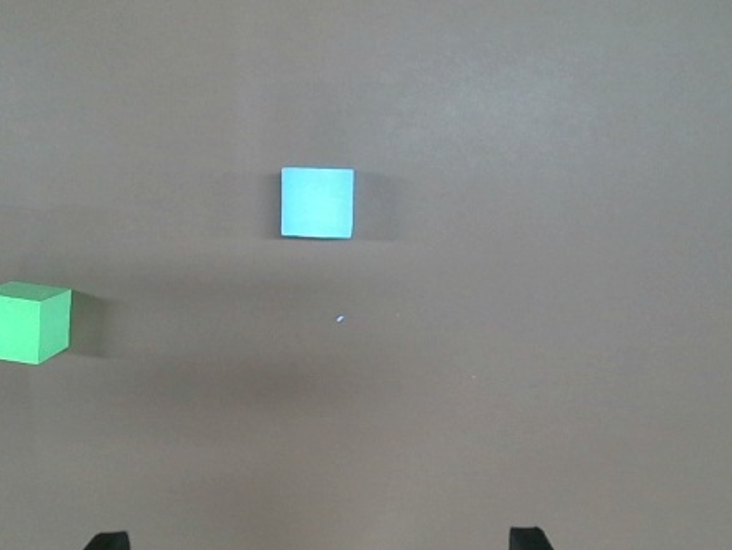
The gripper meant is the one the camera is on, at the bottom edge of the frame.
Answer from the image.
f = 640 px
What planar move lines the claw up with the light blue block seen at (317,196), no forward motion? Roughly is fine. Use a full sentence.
The offset is 2 centimeters to the left and 11 centimeters up.

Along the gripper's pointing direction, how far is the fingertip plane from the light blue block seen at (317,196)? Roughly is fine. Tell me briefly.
40 centimeters forward.

